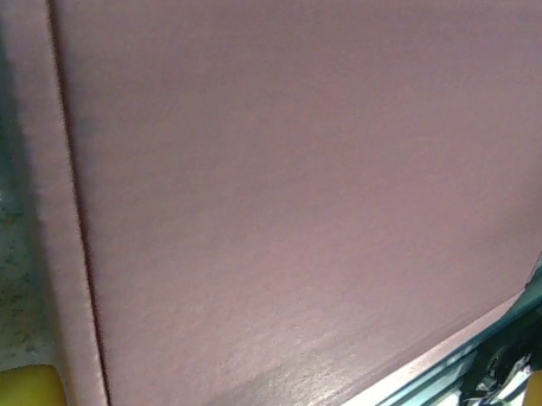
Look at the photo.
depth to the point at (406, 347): 166 mm
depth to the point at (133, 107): 66 mm
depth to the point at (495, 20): 104 mm
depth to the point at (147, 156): 71 mm
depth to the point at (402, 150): 108 mm
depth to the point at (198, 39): 67 mm
